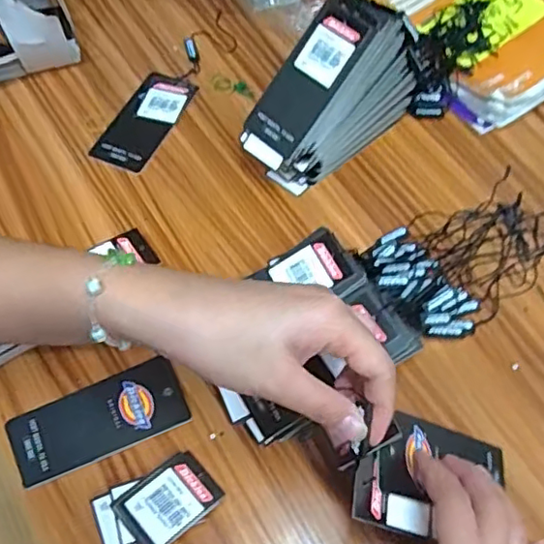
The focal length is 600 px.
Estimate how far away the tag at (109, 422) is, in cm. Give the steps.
Endpoints: (14, 458), (181, 386)
Physical size ≈ 11.8 cm
Apparent size = sqrt((181 - 14)^2 + (458 - 386)^2) = 182 px
Depth = focal length * physical size / apparent size = 600 * 11.8 / 182 = 38.9 cm
